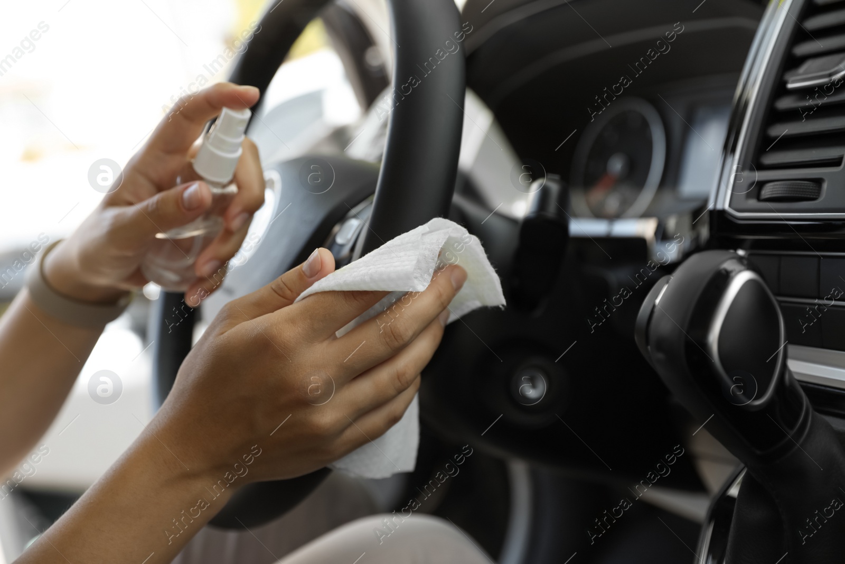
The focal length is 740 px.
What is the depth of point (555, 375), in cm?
57.3
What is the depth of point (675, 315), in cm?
37.7
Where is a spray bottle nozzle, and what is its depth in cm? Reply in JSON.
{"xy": [222, 146], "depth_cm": 41.0}
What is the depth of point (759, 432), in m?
0.380
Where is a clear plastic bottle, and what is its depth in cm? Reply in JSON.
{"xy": [209, 224], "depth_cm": 50.0}
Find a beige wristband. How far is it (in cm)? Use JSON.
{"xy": [67, 304], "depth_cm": 52.8}
